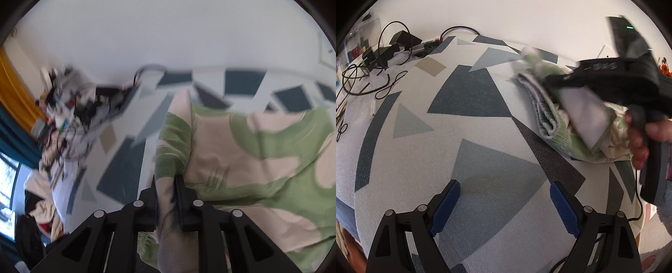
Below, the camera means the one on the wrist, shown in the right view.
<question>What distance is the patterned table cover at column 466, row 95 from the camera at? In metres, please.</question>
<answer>Roughly 0.172 m.</answer>
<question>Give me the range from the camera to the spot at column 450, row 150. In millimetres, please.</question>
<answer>Looks like 130 mm.</answer>
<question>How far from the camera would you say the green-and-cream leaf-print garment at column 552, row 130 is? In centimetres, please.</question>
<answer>14.9 cm or so.</answer>
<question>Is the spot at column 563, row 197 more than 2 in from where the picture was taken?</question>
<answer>Yep.</answer>
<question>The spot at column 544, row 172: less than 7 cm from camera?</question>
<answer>Nope.</answer>
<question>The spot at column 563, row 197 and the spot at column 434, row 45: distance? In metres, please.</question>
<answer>About 0.472 m.</answer>
